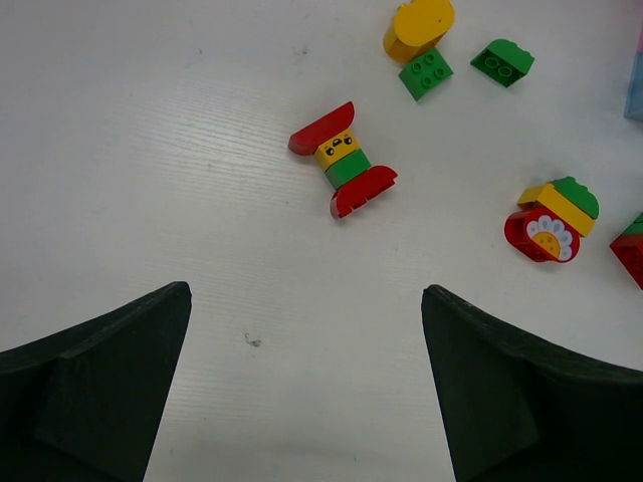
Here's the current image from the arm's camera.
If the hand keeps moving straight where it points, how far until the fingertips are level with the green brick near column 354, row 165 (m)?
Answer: 0.188 m
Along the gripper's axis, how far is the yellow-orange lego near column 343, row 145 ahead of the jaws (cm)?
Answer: 20.1 cm
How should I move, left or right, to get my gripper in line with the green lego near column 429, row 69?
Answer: Right
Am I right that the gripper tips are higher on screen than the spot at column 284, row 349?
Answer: Yes
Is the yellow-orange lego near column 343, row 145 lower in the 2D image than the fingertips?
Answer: No
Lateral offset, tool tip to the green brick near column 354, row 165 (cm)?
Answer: Right 3.6 cm
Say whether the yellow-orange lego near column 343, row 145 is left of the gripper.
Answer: No
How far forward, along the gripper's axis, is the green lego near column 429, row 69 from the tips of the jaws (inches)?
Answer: 11.0 in
